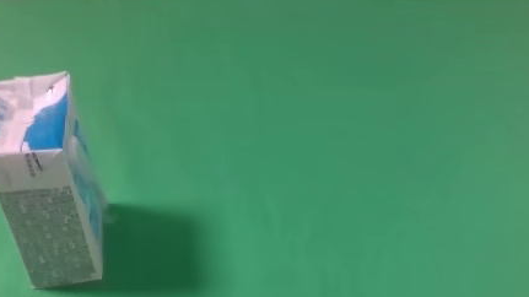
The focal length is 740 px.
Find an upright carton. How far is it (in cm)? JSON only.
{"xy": [46, 188], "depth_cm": 37.9}
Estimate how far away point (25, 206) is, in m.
0.39
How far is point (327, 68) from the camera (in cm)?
57.4
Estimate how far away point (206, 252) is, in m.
0.45
